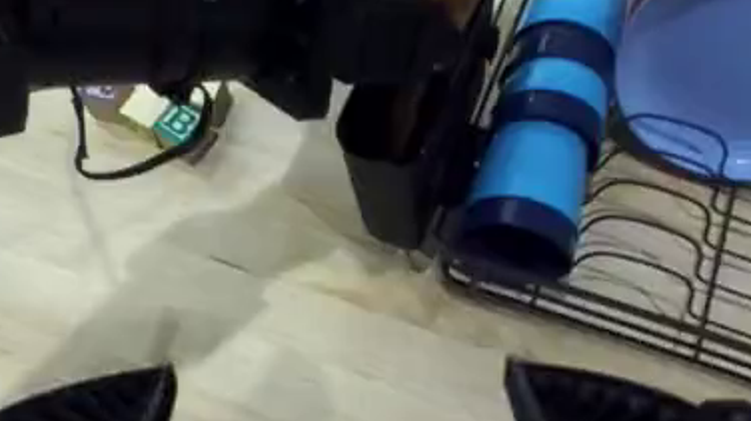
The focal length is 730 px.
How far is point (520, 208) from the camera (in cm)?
42.9
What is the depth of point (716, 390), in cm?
48.8
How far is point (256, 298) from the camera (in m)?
0.519
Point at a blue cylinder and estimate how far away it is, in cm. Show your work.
Location: (524, 222)
Endpoints: (500, 102), (601, 125)
Size in the image = √((601 − 500)² + (125 − 102)²) = 104 px
Real size ≈ 6.5 cm
Distance from the camera = focal length × real size / size in the image = 730 × 6.5 / 104 = 45.6 cm
